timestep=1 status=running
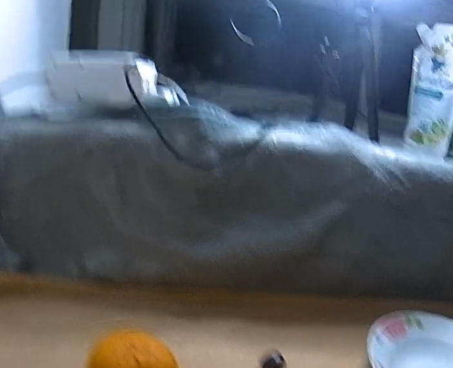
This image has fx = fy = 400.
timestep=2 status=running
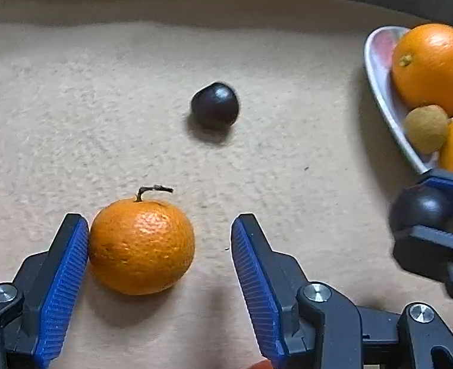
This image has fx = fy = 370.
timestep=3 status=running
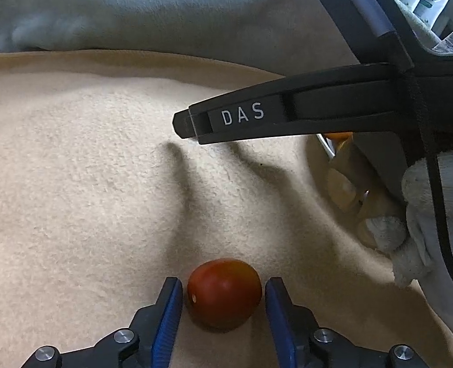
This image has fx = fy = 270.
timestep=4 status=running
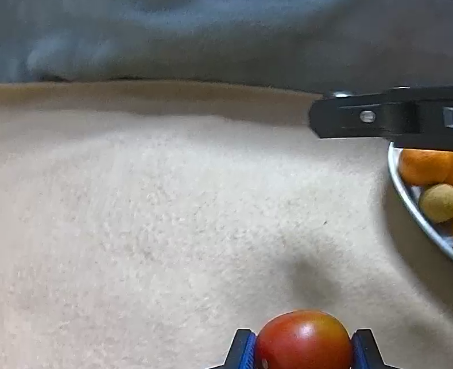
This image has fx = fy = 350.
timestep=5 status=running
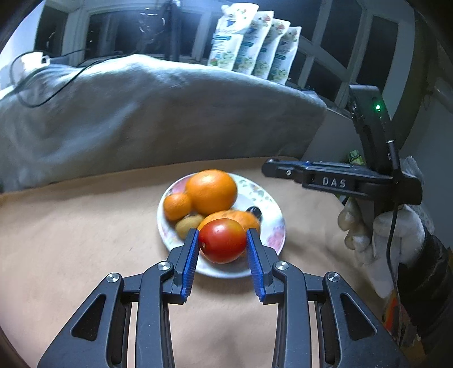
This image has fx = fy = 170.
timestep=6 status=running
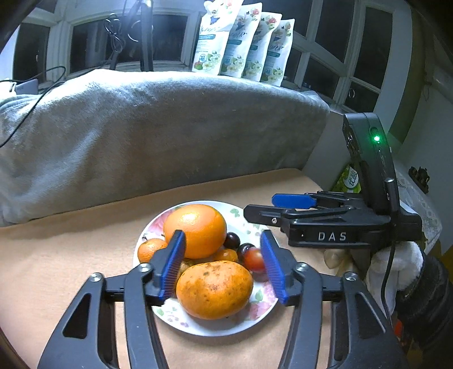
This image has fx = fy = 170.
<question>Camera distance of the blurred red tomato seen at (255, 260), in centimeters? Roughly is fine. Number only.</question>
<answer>18</answer>
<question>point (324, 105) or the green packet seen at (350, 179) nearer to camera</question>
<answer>point (324, 105)</answer>
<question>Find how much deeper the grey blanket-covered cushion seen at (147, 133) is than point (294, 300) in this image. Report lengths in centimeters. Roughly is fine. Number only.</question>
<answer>13</answer>
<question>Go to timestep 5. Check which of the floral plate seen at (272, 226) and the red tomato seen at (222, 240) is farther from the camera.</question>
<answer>floral plate</answer>
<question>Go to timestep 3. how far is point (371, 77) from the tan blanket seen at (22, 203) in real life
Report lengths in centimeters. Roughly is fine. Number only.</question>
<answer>17</answer>
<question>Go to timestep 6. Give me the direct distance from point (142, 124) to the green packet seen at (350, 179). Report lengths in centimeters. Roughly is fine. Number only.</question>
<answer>75</answer>
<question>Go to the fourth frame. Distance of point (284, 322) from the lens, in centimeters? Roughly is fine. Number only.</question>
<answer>11</answer>
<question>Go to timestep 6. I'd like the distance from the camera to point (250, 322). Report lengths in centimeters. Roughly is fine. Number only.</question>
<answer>14</answer>
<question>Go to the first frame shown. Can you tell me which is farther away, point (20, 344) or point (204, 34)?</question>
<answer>point (204, 34)</answer>
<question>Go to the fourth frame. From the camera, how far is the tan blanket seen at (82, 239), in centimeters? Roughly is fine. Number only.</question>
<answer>18</answer>
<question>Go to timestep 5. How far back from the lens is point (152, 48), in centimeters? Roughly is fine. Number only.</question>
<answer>25</answer>
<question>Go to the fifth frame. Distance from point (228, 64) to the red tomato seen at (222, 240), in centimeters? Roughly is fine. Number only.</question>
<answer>45</answer>
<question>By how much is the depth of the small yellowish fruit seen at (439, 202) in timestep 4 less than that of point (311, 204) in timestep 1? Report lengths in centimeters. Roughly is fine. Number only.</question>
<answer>20</answer>
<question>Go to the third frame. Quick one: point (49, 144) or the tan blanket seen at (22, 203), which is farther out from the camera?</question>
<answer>point (49, 144)</answer>
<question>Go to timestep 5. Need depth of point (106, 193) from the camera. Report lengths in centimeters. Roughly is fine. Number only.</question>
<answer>24</answer>
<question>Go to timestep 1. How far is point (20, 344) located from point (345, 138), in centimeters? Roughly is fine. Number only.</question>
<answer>39</answer>
